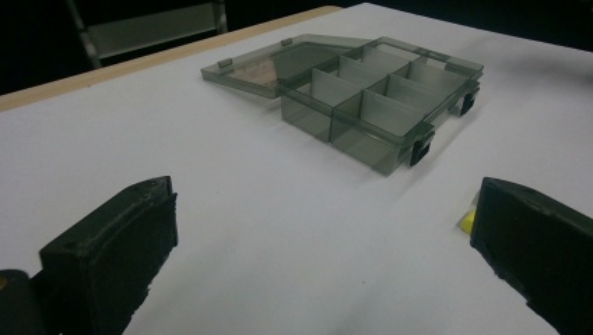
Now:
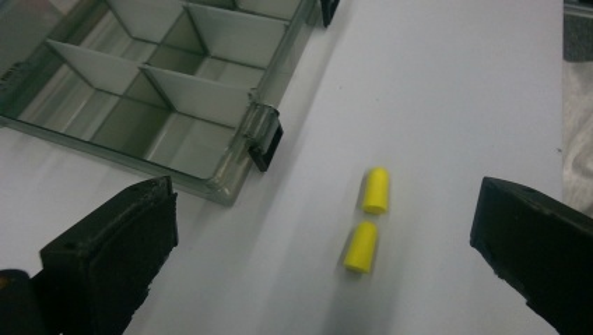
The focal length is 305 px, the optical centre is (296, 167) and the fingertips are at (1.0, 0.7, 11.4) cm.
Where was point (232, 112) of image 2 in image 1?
[403, 128]
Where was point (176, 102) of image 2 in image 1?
[366, 117]
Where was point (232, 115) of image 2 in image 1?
[401, 131]
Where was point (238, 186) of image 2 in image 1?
[395, 167]
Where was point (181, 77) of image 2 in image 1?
[384, 99]
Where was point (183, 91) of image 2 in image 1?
[376, 110]
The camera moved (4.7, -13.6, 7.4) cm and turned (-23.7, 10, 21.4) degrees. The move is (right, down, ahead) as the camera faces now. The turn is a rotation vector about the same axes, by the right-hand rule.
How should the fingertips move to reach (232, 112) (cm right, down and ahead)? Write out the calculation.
Same point in image 1: (403, 128)
Lens distortion: small
Corrected for the turn = (403, 128) rotated by (23.7, -10, -21.4) degrees = (310, -42)
Shift in y = -42 - 112 = -154 px
Pixels from centre = -42 - 167 = -209 px
Depth = (focal length * move down - pixels from centre * move ahead) / shift = (305 * (-13.6) - (-209) * 7.4) / (-154) = (-4148 - (-1546.6)) / (-154) = -2601.4 / (-154) = 16.9 cm
Right of the camera = (x - centre x) * depth / focal length = (232 - 296) * 16.9 / 305 = -3.5 cm
Down from the camera = (y - centre y) * depth / focal length = (112 - 167) * 16.9 / 305 = -3.0 cm
From the fingertips = (right, down, depth) - fingertips = (-3.5, -3.0, 16.9) - (1.0, 0.7, 11.4) = (-4.5, -3.7, 5.5) cm
Between the fingers? no
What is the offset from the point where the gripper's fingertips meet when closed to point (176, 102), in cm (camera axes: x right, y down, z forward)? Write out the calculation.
Same point in image 1: (366, 117)
Lens distortion: small
Corrected for the turn = (366, 117) rotated by (23.7, -10, -21.4) degrees = (267, -43)
Shift in y = -43 - 102 = -145 px
Pixels from centre = -43 - 167 = -210 px
Depth = (focal length * move down - pixels from centre * move ahead) / shift = (305 * (-13.6) - (-210) * 7.4) / (-145) = (-4148 - (-1554)) / (-145) = -2594 / (-145) = 17.9 cm
Right of the camera = (x - centre x) * depth / focal length = (176 - 296) * 17.9 / 305 = -7.0 cm
Down from the camera = (y - centre y) * depth / focal length = (102 - 167) * 17.9 / 305 = -3.8 cm
From the fingertips = (right, down, depth) - fingertips = (-7.0, -3.8, 17.9) - (1.0, 0.7, 11.4) = (-8.0, -4.5, 6.5) cm
Between the fingers? no
